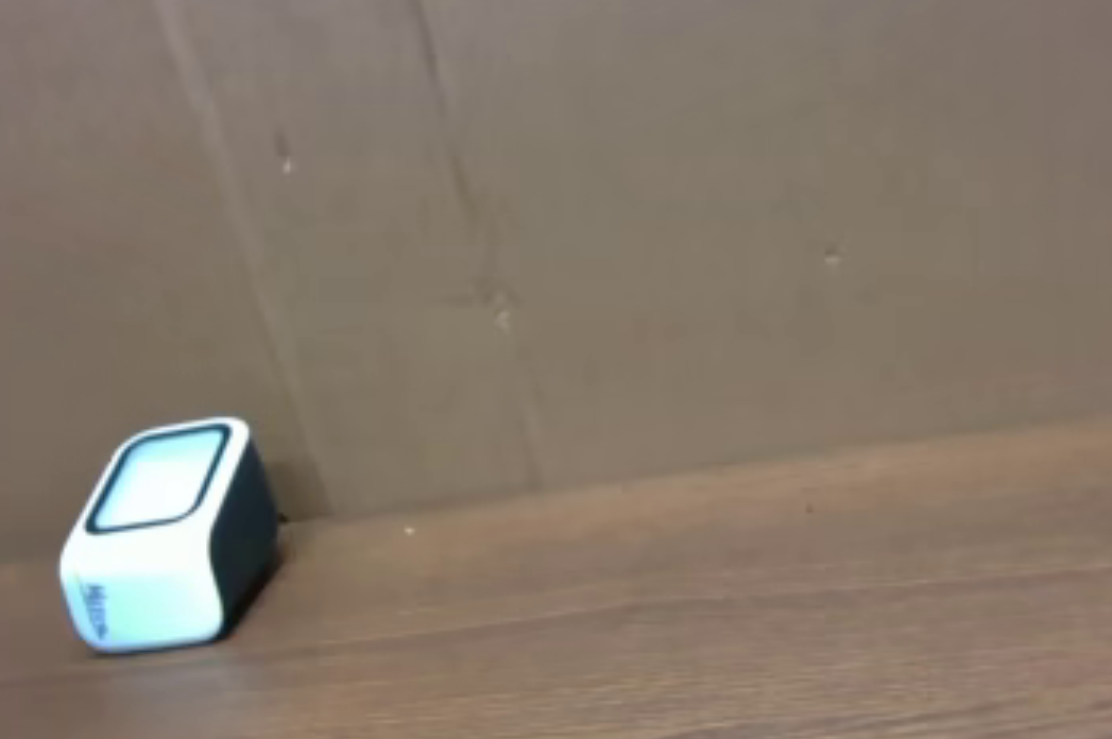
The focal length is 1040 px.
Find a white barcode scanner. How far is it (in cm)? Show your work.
Location: (170, 555)
Edge pixels: (63, 554), (277, 518)
Apparent size = sqrt((277 - 63)^2 + (554 - 518)^2) = 217 px
Real size: about 11.9 cm
Depth = focal length * real size / apparent size = 1040 * 11.9 / 217 = 57.0 cm
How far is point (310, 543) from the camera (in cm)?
66.0
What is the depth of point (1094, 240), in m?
0.548
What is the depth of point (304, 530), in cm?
68.0
